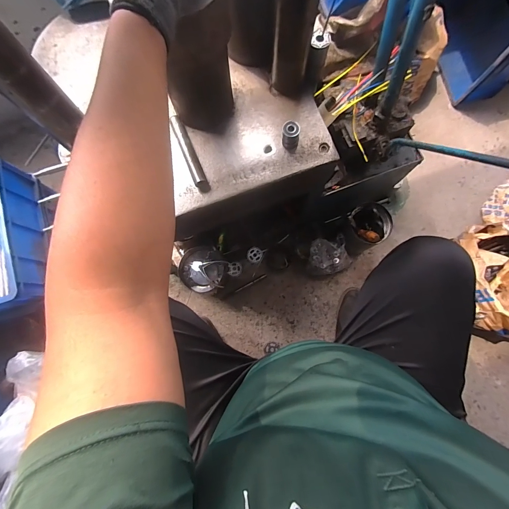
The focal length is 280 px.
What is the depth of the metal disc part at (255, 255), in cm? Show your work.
Opposite edges: (246, 255), (263, 255)
True span ≈ 5.7 cm
Span in the image = 263 − 246 = 17 px
Depth = focal length × true span / span in the image = 280 × 5.7 / 17 = 93.9 cm
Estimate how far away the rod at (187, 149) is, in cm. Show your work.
Opposite edges: (172, 115), (205, 192)
True span ≈ 15.2 cm
Span in the image = √((205 − 172)² + (192 − 115)²) = 84 px
Depth = focal length × true span / span in the image = 280 × 15.2 / 84 = 50.7 cm
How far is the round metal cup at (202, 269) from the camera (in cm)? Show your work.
Opposite edges: (178, 269), (227, 269)
True span ≈ 13.7 cm
Span in the image = 227 − 178 = 49 px
Depth = focal length × true span / span in the image = 280 × 13.7 / 49 = 78.3 cm
